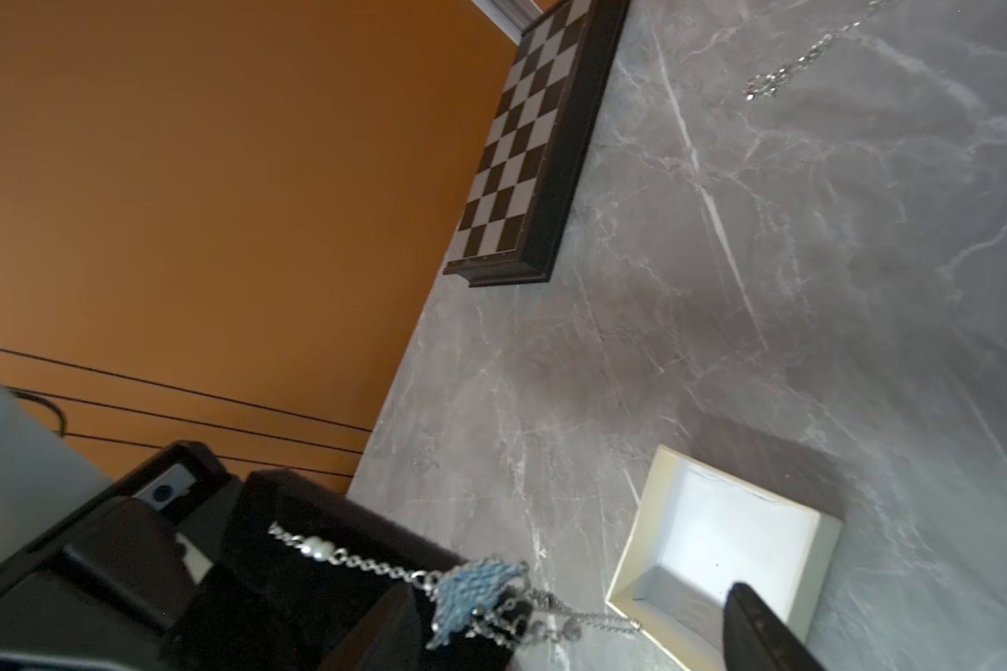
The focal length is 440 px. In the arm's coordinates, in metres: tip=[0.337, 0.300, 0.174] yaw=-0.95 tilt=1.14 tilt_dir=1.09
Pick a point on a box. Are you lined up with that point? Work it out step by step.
Box: at (716, 533)
Going straight down, the gripper lands at: (816, 607)
Offset right in the picture ~ -0.047 m
Offset up in the picture ~ 0.032 m
Picture right, in the arm's axes = (cos(yaw), sin(yaw)) = (cos(-0.95), sin(-0.95)) = (0.582, -0.813)
Picture up, in the arm's axes = (-sin(yaw), cos(yaw)) = (0.813, 0.582)
Move = offset right * picture right + offset up * picture up = -0.047 * (0.582, -0.813) + 0.032 * (0.813, 0.582) = (-0.001, 0.057) m
New position = tip + move = (0.337, 0.300) + (-0.001, 0.057) = (0.336, 0.357) m
Distance to move = sqrt((-0.001)**2 + 0.057**2) = 0.057 m
Lined up (within 0.02 m)? 0.057 >= 0.02, so no
